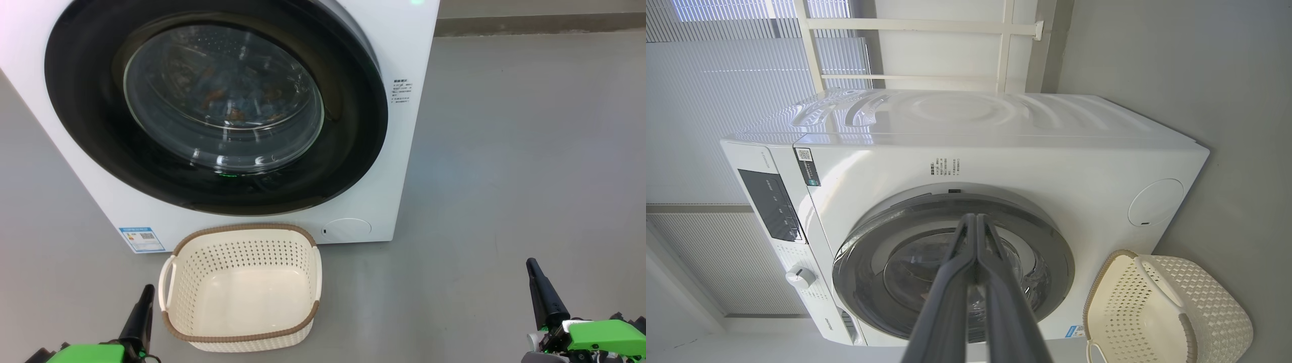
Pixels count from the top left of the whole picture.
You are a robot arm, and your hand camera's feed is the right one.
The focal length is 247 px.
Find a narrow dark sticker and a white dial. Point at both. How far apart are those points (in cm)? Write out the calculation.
Narrow dark sticker: at (808, 166), depth ~ 36.7 cm
White dial: at (798, 276), depth ~ 47.0 cm
Gap in the image plane ~ 23.1 cm
Depth gap = 47.0 - 36.7 = 10.3 cm
Straight-line distance = sqrt(gap in the image plane**2 + depth gap**2) = sqrt(23.1**2 + 10.3**2) = 25.3 cm
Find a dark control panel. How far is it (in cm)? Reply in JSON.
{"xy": [769, 205], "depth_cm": 40.4}
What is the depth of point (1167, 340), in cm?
50.4
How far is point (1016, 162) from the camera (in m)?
0.378
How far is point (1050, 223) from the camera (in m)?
0.387
